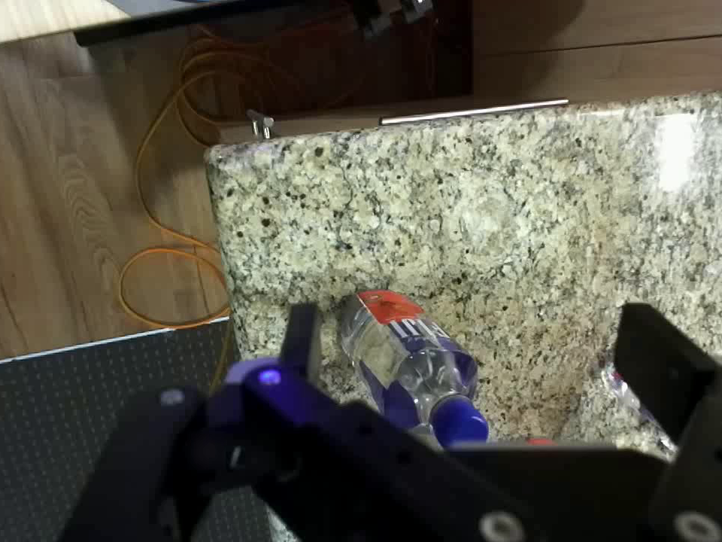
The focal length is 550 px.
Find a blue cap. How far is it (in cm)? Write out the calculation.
Position in the image: (460, 426)
Edges: (432, 424), (482, 415)
Apparent size = sqrt((482 - 432)^2 + (424 - 415)^2) = 51 px
True size ≈ 3.0 cm
Distance from the camera = focal length * true size / apparent size = 550 * 3.0 / 51 = 32.4 cm
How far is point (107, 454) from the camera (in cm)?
9.2
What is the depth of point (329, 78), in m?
1.224
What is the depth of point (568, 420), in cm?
59.4
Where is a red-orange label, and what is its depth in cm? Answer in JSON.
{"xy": [390, 306], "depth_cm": 42.8}
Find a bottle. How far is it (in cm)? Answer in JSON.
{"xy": [414, 366], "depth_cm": 35.4}
